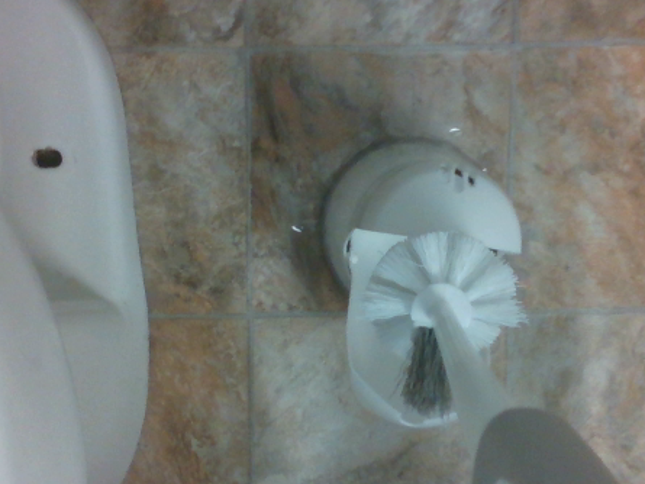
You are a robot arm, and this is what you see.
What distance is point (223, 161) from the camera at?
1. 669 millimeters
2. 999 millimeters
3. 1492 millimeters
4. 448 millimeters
1
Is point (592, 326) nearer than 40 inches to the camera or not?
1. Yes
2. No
1
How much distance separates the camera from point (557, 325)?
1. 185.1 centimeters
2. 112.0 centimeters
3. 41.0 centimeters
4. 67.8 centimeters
4
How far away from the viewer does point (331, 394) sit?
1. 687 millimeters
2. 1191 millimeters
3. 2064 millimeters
1
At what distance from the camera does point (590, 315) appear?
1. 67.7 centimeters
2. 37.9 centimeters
1
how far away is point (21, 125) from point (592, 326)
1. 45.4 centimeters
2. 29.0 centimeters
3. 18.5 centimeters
1
